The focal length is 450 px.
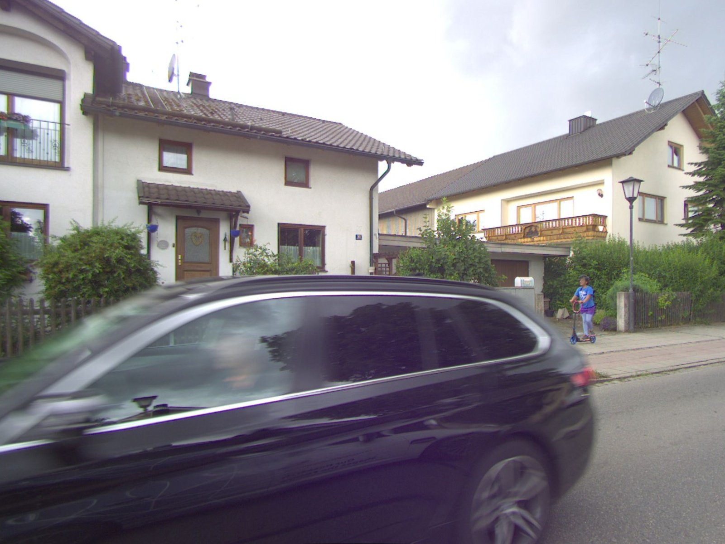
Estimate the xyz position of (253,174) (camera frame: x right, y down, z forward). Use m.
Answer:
(-2.93, -2.50, 11.89)

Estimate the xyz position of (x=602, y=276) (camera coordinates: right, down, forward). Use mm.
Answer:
(9138, 151, 17121)

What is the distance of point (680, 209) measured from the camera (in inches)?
946

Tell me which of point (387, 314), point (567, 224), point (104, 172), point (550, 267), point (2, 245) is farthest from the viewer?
point (567, 224)

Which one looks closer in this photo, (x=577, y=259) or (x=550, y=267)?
(x=577, y=259)

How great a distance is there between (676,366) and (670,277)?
8687mm

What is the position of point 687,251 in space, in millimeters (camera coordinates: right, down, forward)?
(10819, -641, 15012)

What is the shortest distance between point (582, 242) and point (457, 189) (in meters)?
10.9

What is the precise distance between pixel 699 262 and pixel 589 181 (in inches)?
315

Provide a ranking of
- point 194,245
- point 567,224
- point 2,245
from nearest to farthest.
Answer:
point 2,245 < point 194,245 < point 567,224

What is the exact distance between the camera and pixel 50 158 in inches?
383

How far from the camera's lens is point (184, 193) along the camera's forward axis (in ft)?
33.8

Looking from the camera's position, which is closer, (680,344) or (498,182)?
(680,344)

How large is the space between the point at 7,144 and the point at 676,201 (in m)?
27.7

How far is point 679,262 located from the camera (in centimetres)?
1497

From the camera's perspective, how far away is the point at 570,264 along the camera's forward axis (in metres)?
18.7

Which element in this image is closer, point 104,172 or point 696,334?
point 104,172

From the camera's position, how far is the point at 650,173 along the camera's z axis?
2205 centimetres

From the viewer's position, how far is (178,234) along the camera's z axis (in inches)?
436

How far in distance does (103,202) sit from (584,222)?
18.9 metres

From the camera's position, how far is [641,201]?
22.6 metres

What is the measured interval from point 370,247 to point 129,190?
660 centimetres

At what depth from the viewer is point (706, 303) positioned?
607 inches
